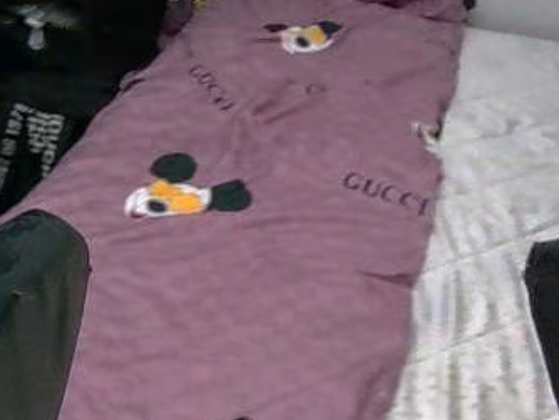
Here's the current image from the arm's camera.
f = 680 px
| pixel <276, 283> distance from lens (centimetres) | 62.9 |
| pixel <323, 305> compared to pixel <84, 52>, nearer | pixel <323, 305> |
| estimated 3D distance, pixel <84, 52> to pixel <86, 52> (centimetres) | 0.3 |
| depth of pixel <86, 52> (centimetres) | 111.0 |
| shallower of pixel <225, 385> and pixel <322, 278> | pixel <225, 385> |
